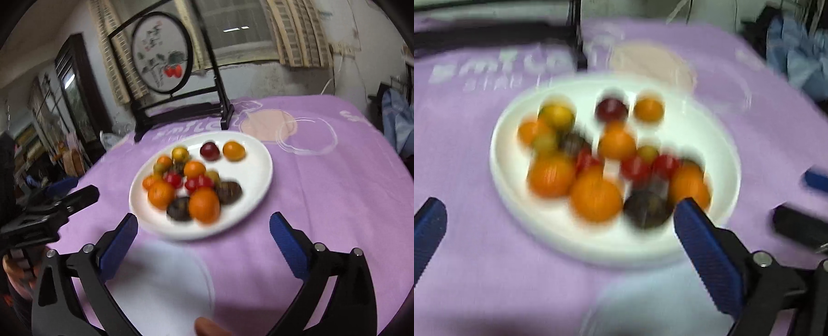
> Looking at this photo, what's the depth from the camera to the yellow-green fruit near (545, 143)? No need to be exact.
26 centimetres
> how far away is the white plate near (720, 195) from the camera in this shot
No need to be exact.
27 centimetres
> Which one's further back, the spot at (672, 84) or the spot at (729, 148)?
The spot at (672, 84)
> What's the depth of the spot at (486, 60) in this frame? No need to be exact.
40 centimetres
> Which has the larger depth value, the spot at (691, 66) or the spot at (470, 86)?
The spot at (691, 66)
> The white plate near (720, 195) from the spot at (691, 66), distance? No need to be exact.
29 centimetres
